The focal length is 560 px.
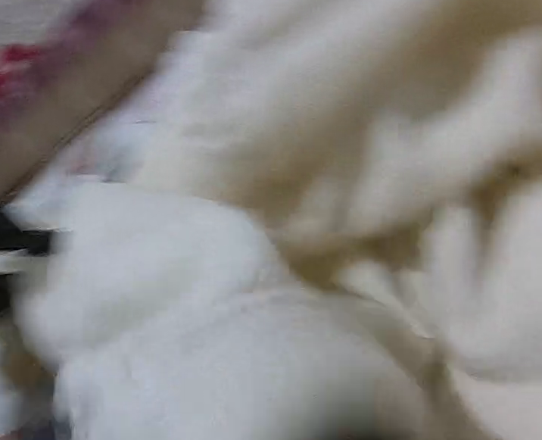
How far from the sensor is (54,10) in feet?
2.08

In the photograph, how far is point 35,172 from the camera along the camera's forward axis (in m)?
0.69

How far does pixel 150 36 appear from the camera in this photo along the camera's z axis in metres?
0.69

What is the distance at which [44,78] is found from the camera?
656 millimetres

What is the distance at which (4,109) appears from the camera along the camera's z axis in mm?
648

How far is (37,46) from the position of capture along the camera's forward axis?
2.101 ft

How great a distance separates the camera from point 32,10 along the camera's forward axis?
0.62m

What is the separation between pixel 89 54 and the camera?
66.8cm

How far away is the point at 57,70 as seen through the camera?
0.66 m
